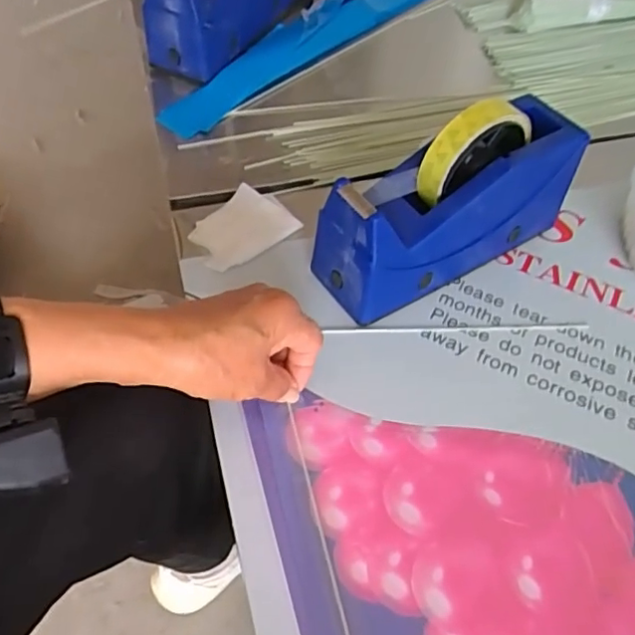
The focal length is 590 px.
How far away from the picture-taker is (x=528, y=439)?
38.6 cm

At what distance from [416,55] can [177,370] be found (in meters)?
0.50

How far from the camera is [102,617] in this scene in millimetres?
715

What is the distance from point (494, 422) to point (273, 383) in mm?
153

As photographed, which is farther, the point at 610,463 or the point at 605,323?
the point at 605,323

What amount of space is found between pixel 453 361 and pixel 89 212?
88.4 centimetres

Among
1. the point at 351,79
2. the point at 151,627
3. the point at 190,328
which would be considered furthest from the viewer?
the point at 151,627

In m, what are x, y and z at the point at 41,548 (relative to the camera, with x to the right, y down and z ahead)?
(-0.146, 0.123, 0.312)

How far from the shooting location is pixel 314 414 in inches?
15.48

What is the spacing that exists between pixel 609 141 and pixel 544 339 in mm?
269

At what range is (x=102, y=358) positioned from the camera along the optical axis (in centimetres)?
29.2

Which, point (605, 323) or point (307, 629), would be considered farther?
point (605, 323)

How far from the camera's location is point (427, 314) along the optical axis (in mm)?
443

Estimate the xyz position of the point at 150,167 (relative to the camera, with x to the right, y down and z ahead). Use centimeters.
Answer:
(-31.9, -28.6, 112.7)

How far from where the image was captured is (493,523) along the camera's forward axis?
35.5 centimetres

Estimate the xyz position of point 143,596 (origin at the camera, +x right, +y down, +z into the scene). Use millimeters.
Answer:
(-214, 345, 728)

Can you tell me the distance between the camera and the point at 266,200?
1.650 feet

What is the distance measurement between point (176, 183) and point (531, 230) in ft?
0.99

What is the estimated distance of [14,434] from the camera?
0.27 metres

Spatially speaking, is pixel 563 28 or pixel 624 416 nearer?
pixel 624 416

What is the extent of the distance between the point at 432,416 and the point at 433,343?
0.196 ft

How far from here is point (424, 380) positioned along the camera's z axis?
0.41 meters

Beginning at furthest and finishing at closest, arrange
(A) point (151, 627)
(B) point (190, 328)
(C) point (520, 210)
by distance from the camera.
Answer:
1. (A) point (151, 627)
2. (C) point (520, 210)
3. (B) point (190, 328)
